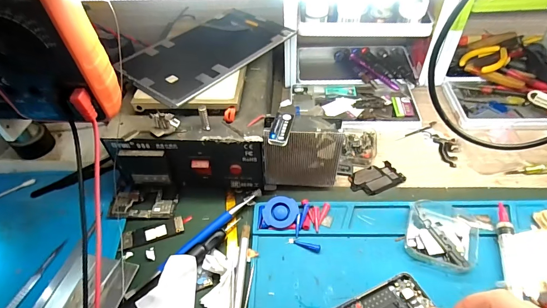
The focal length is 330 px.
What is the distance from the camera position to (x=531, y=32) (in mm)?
543

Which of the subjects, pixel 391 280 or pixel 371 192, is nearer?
pixel 391 280

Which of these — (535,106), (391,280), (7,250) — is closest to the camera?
(391,280)

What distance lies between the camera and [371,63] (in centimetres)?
52.9

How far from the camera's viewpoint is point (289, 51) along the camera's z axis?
48.1cm

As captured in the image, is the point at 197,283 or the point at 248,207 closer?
the point at 197,283

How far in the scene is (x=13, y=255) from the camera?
0.330 m

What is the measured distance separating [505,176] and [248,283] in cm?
32.4

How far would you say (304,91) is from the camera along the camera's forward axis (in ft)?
1.682

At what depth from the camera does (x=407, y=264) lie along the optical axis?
0.314 meters

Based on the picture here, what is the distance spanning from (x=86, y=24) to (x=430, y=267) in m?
0.353

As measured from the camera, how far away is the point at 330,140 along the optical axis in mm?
335

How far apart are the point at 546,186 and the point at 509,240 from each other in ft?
0.385

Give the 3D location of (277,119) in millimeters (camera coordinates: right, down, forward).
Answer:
(4, -34, 331)

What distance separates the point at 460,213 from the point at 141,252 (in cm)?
33.7

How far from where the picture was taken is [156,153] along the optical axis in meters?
0.335

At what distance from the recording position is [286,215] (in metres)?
0.347

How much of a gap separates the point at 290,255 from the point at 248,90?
18.6 centimetres

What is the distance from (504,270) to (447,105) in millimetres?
260

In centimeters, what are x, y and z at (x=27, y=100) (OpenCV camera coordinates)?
(-19.3, -4.2, 25.6)

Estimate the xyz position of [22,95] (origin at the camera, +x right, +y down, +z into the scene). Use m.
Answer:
(-0.194, -0.045, 0.252)

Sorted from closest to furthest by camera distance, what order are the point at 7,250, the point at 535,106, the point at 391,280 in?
1. the point at 391,280
2. the point at 7,250
3. the point at 535,106

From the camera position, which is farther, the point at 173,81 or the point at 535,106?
the point at 535,106
